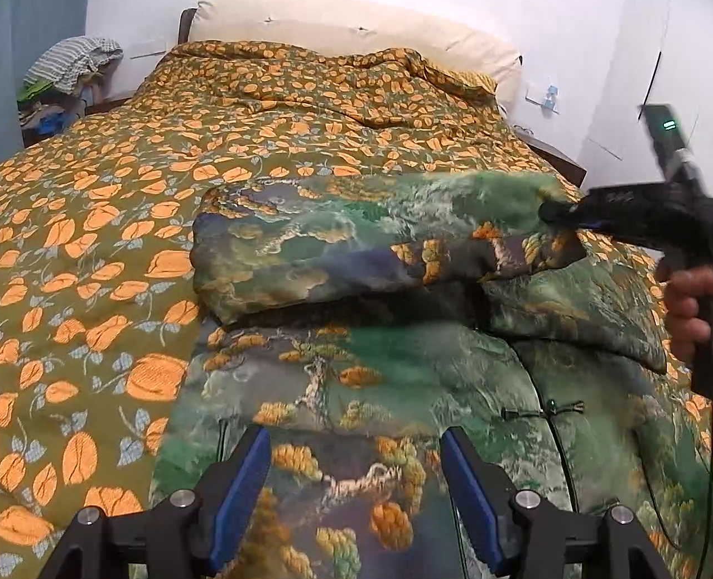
| depth reading for the surface at x=361, y=480 | 16.9 centimetres |
| deeper object, the surface at x=130, y=388 vs the surface at x=186, y=468 | the surface at x=130, y=388 |
| the surface at x=601, y=266 camera depth | 40.5 centimetres |
| which farther the surface at x=368, y=386 vs the surface at x=528, y=331 | the surface at x=528, y=331 |
| depth reading for the surface at x=584, y=495 | 17.2 centimetres |
